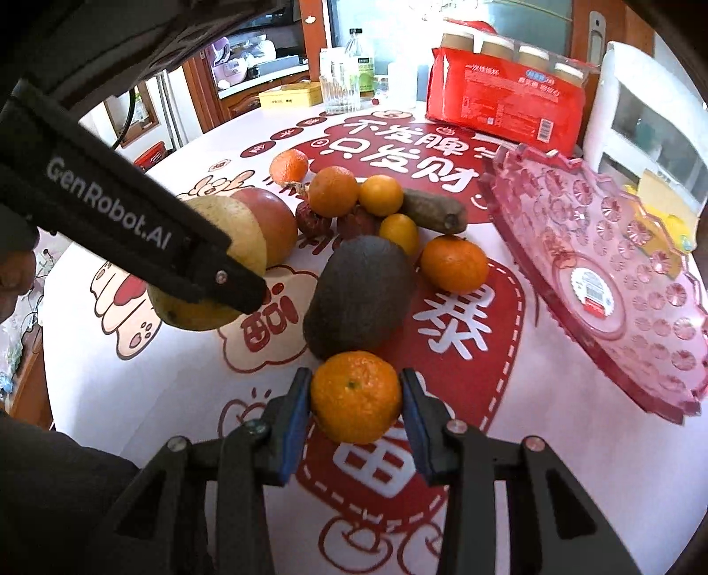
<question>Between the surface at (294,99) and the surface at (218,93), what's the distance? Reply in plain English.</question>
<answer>Best guess: 884mm.</answer>
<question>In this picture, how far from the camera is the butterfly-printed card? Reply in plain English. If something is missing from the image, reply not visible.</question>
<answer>not visible</answer>
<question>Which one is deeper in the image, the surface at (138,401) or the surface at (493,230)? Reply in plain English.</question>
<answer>That's the surface at (493,230).</answer>
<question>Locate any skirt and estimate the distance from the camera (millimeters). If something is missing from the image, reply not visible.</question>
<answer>not visible</answer>
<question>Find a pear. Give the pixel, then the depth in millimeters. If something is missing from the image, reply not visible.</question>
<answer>(190,314), 106mm</answer>
